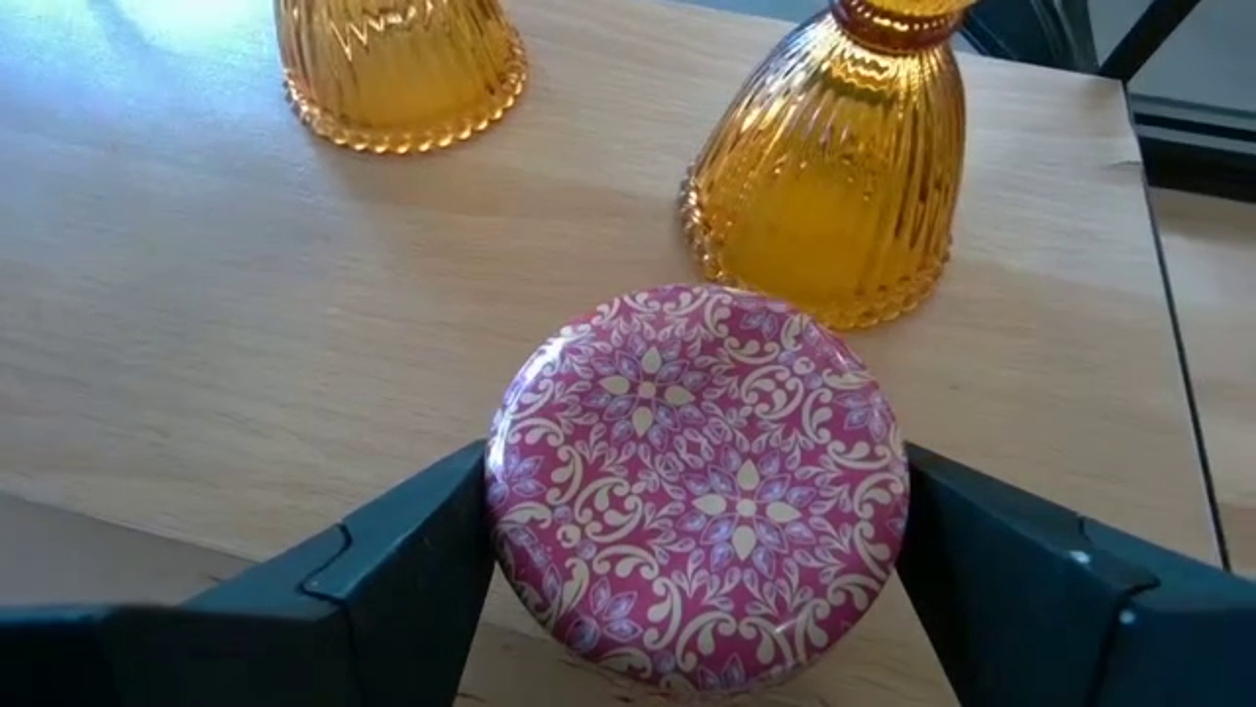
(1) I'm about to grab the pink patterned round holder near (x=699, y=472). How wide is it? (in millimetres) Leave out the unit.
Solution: 57
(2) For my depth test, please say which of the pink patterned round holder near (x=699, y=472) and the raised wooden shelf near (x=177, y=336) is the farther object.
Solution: raised wooden shelf
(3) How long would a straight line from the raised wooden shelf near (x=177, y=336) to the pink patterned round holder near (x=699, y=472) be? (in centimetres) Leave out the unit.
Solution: 13.0
